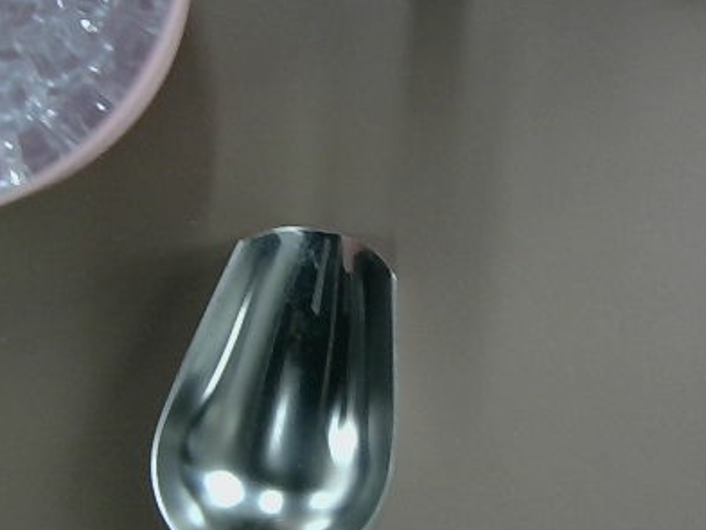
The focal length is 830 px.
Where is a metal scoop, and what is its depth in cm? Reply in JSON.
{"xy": [275, 428], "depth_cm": 34.7}
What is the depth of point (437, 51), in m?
0.377
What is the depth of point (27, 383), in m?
0.373
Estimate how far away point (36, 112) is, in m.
0.305
